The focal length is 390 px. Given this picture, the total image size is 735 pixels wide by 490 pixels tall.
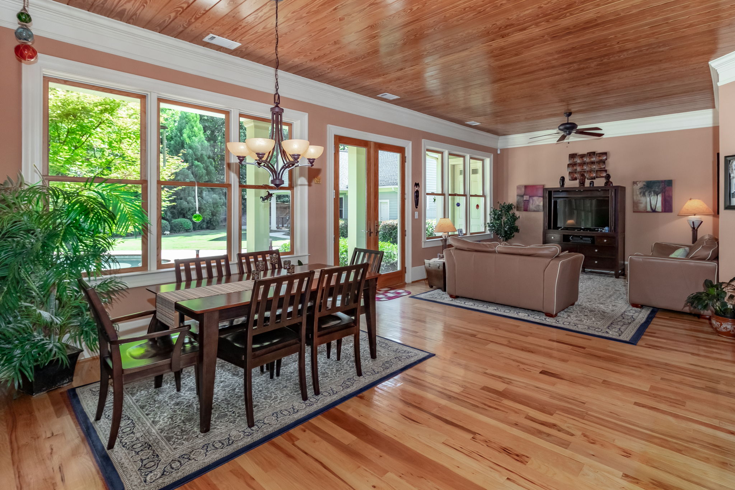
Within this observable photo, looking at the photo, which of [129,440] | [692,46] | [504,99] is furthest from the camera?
[504,99]

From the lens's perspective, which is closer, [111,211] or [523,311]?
[111,211]

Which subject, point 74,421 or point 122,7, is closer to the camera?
point 74,421

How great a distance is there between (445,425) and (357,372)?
890mm

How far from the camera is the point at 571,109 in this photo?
21.5ft

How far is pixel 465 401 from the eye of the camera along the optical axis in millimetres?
2715

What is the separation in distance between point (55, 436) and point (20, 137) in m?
2.31

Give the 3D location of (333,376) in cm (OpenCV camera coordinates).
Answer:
(-27, 104, 311)

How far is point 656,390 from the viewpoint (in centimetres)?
283

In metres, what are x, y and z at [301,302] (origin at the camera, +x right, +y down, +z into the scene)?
(-0.49, 0.43, 2.90)

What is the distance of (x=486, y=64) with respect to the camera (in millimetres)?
4504

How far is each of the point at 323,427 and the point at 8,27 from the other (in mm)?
3806

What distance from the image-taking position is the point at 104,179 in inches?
139

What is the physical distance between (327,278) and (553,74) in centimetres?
402

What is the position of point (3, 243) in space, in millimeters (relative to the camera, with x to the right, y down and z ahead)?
(-2305, -7, 2490)

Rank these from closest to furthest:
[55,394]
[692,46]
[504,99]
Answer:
1. [55,394]
2. [692,46]
3. [504,99]

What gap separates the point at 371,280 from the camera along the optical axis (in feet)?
10.9

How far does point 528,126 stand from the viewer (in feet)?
25.8

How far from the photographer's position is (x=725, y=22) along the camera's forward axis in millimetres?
3457

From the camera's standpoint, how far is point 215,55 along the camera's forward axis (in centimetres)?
413

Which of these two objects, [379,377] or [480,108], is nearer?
[379,377]

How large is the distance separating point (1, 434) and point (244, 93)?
3.64 metres

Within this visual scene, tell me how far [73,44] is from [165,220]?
1641 millimetres
